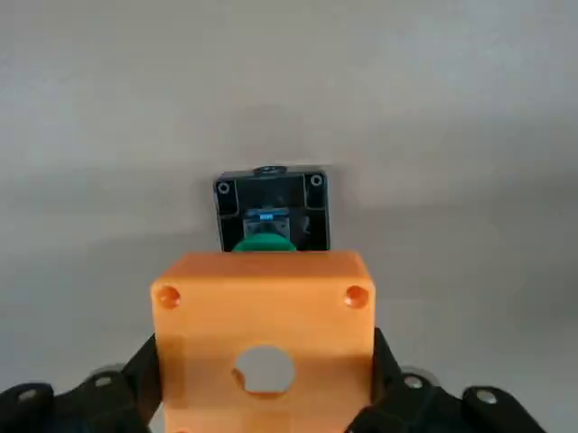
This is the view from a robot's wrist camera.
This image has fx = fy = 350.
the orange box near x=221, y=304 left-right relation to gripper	left
